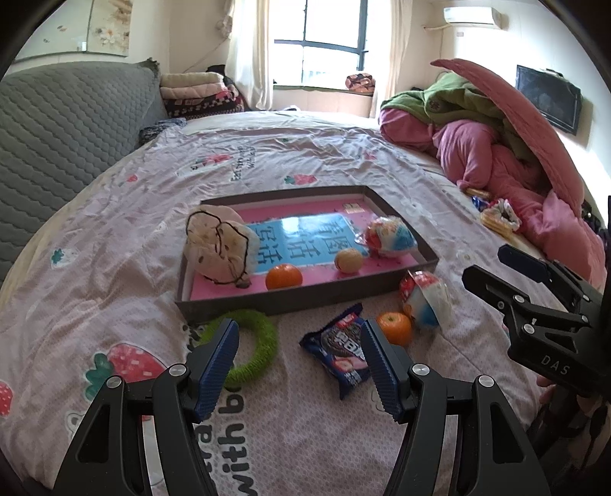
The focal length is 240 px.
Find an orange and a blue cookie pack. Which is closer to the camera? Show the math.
Orange: at (285, 274), depth ≈ 23.7 cm
Blue cookie pack: at (336, 345), depth ≈ 18.9 cm
Depths: 18.9 < 23.7
Closer: blue cookie pack
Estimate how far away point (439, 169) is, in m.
0.683
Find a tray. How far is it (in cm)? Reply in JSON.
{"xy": [202, 300], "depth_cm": 20.6}
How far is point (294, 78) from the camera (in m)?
2.617
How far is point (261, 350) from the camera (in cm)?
18.3
